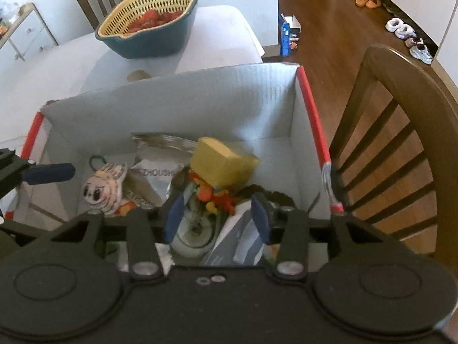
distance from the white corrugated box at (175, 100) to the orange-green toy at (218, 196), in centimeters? 9.2 cm
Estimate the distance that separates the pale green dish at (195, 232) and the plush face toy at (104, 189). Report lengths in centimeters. 8.7 cm
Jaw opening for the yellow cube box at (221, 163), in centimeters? 3.6 cm
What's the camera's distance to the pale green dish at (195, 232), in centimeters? 20.1 cm
